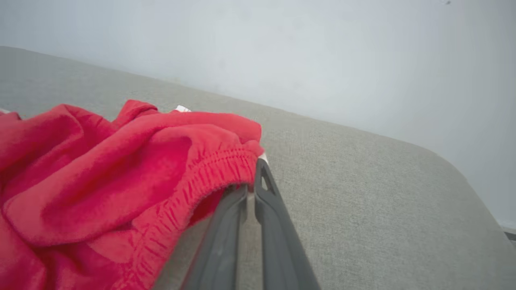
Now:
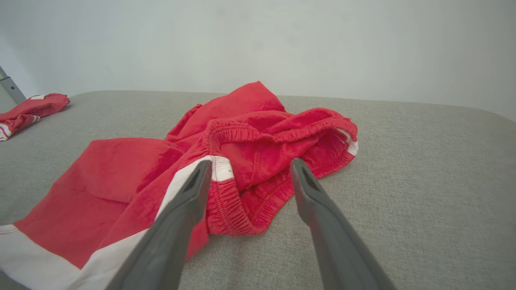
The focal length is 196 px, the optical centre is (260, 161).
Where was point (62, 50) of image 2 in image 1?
out of view
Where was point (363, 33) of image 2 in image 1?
[330, 41]
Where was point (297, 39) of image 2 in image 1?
[256, 31]
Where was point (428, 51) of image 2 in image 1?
[393, 75]
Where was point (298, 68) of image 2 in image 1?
[254, 65]
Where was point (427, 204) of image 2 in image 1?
out of view
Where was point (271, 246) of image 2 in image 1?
out of view
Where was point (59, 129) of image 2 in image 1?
out of view
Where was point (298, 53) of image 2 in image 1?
[256, 48]
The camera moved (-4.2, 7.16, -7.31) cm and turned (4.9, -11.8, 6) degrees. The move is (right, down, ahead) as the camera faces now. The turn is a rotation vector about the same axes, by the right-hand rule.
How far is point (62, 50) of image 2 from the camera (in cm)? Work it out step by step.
In image 1: out of view, so can't triangulate
Estimated depth ≈ 70.3 cm
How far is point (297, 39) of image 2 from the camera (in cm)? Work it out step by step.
In image 1: (256, 31)
Lens distortion: small
With the camera's turn undone = (256, 31) rotated by (-4.9, 11.8, -6) degrees = (284, 52)
Shift in x = 284 - 297 = -13 px
Pixels from centre = 284 - 260 = 24 px
Depth = (focal length × move right - pixels from centre × move ahead) / shift = (196 × (-4.2) - 24 × (-7.31)) / (-13) = (-823.2 - (-175.44)) / (-13) = -647.76 / (-13) = 49.8 cm
